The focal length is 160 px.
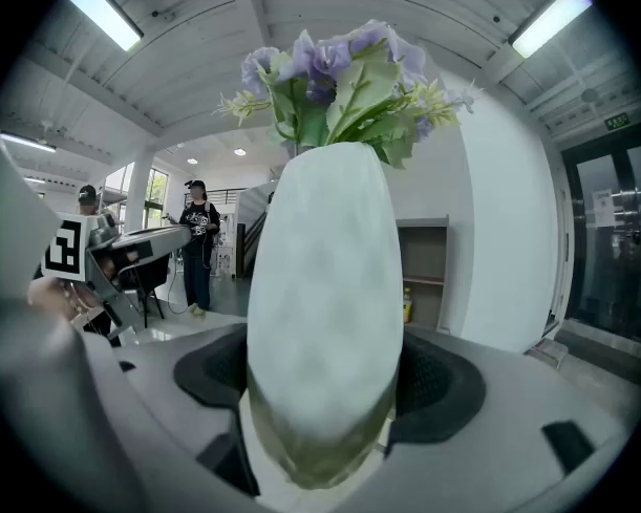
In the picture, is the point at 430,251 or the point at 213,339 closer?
the point at 213,339

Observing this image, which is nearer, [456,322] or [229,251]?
[456,322]

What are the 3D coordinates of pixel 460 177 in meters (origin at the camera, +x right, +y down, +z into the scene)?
(0.721, -0.404, 0.602)

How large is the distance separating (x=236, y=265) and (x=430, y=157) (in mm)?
4095

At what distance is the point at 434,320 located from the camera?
747 mm

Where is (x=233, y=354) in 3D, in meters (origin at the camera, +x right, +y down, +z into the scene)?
(-0.040, 0.045, 0.062)

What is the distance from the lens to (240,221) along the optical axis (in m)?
3.690

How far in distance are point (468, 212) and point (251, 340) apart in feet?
3.077

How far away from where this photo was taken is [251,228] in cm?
408.6

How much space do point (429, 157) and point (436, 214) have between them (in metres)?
0.406

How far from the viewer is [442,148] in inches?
27.13

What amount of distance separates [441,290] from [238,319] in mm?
2045

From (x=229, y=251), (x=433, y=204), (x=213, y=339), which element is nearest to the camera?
(x=213, y=339)

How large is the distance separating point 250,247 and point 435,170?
415.4 centimetres

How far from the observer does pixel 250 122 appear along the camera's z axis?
1.500 metres

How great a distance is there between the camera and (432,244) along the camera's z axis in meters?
0.764

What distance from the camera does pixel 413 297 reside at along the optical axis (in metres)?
0.815

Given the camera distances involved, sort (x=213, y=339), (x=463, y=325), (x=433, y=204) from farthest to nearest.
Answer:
(x=433, y=204) → (x=463, y=325) → (x=213, y=339)

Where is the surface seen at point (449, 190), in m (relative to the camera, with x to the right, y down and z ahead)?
(0.713, -0.363, 0.687)

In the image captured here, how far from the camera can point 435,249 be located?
75.6 centimetres

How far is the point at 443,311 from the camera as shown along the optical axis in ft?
2.171

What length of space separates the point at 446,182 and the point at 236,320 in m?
2.331
